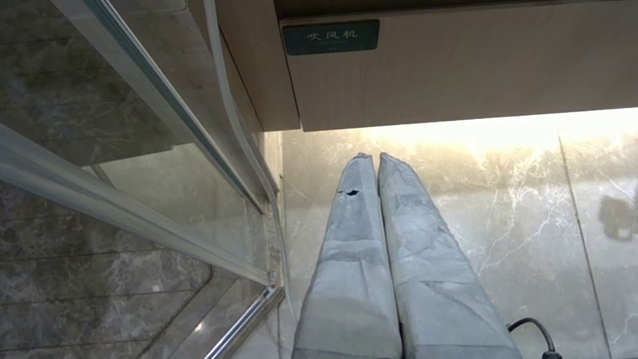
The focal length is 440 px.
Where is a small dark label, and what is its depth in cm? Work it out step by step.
Position in the image: (330, 37)
Edges: (283, 41), (379, 34)
Span in pixels = sqrt((379 - 283)^2 + (41 - 34)^2) = 96 px
Actual span: about 10.2 cm
Distance = focal length * actual span / span in pixels = 440 * 10.2 / 96 = 46.8 cm
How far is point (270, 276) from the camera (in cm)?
81.7
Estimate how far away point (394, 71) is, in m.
0.550
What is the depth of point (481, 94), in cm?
63.3
